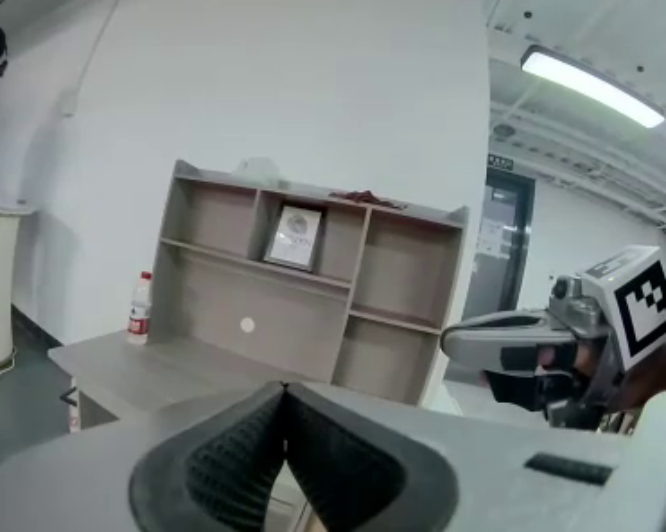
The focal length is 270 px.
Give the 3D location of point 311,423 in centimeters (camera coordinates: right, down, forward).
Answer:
(-0.6, 5.7, 9.1)

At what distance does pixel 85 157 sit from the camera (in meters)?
0.878

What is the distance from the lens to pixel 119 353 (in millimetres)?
590

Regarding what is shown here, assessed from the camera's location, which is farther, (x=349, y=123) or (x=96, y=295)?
(x=96, y=295)

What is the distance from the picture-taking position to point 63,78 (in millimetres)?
872

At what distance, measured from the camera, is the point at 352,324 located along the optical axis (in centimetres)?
82.9

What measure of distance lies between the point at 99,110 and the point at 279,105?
3.067ft

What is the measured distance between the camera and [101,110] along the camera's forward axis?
2.841 feet

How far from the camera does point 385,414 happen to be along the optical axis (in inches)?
3.43

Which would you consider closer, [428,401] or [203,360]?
[203,360]

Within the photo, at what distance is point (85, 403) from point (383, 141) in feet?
3.818

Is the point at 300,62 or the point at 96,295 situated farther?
the point at 96,295

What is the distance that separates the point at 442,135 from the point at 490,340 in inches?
31.10

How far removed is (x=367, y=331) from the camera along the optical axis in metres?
0.826

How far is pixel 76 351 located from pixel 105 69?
4.518 ft

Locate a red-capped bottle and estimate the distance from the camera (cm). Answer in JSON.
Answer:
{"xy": [137, 308], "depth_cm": 65.7}

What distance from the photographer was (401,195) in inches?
32.04

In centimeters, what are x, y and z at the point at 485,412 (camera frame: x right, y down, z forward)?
(150.9, 139.3, 237.7)
